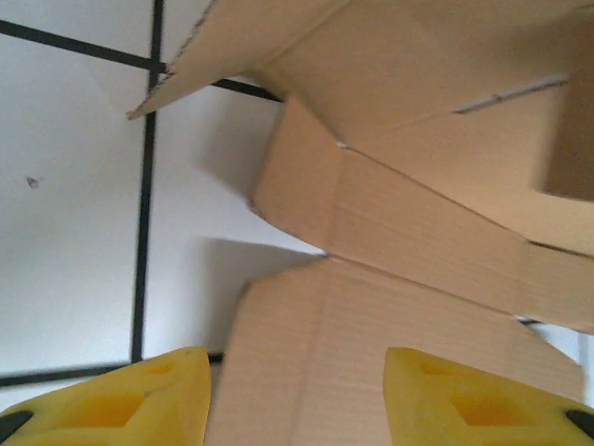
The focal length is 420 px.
Compute the norm of the vector from the spot at pixel (288, 147) to the spot at pixel (592, 193). [centimetres]

about 10.3 cm

From the camera, how far is the spot at pixel (288, 147), in centimetres?

about 16.3 cm

what depth is the spot at pixel (302, 430) at
[centimetres]

about 16.6 cm

